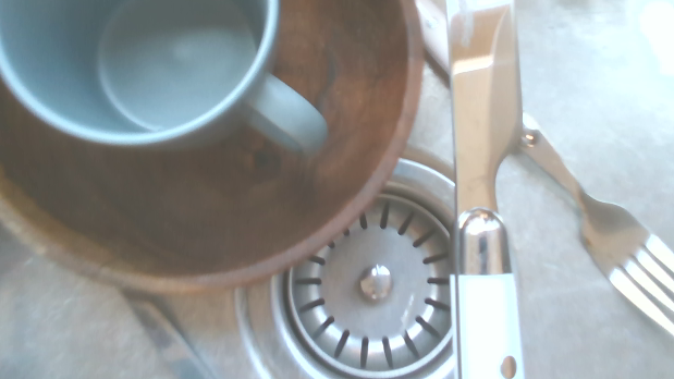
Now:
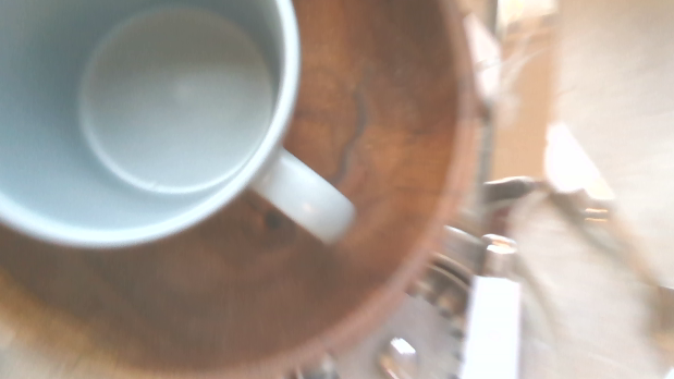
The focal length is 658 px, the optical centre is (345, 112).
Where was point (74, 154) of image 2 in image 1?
[96, 100]
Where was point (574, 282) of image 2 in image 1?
[517, 202]
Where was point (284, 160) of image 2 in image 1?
[268, 83]
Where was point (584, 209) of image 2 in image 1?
[521, 141]
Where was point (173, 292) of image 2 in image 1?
[180, 222]
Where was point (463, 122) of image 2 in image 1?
[412, 59]
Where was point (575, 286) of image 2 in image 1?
[518, 206]
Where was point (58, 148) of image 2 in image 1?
[84, 93]
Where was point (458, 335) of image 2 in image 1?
[423, 253]
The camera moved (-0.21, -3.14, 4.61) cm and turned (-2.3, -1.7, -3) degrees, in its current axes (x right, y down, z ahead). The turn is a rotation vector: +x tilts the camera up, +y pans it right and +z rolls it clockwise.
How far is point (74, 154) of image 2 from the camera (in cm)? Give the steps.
Match in image 1: (96, 100)
Lens distortion: small
Corrected for the turn = (96, 100) rotated by (2.3, 1.7, 3) degrees = (119, 61)
Disparity in y = 61 - 154 = -93 px
Pixels from centre = 61 - 112 = -51 px
Depth = (focal length × move down - pixels from centre × move ahead) / disparity = (658 × (-3.14) - (-51) × 4.61) / (-93) = (-2066.12 - (-235.11)) / (-93) = -1831.01 / (-93) = 19.7 cm
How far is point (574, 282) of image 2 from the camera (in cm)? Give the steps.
Match in image 1: (517, 202)
Lens distortion: small
Corrected for the turn = (517, 202) rotated by (2.3, 1.7, 3) degrees = (533, 185)
Disparity in y = 185 - 282 = -97 px
Pixels from centre = 185 - 112 = 73 px
Depth = (focal length × move down - pixels from centre × move ahead) / disparity = (658 × (-3.14) - 73 × 4.61) / (-97) = (-2066.12 - 336.53) / (-97) = -2402.65 / (-97) = 24.8 cm
